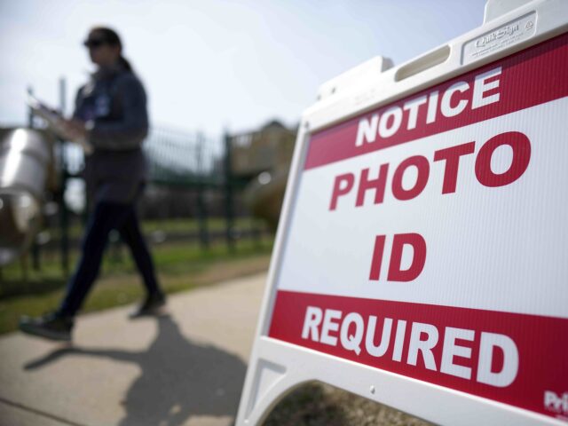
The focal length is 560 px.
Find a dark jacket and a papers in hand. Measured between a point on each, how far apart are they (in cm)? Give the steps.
Dark jacket: pixel (114, 135), depth ≈ 293.5 cm
Papers in hand: pixel (57, 122), depth ≈ 286.7 cm
Offset in the image plane ≈ 27.8 cm
Depth offset = 293.5 - 286.7 = 6.8 cm
Straight-line distance = √(offset in the image plane² + depth offset²) = √(27.8² + 6.8²) = 28.6 cm
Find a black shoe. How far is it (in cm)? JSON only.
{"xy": [48, 327], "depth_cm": 279.2}
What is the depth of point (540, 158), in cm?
156.4
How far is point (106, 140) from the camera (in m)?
2.944
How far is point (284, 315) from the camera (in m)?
1.951
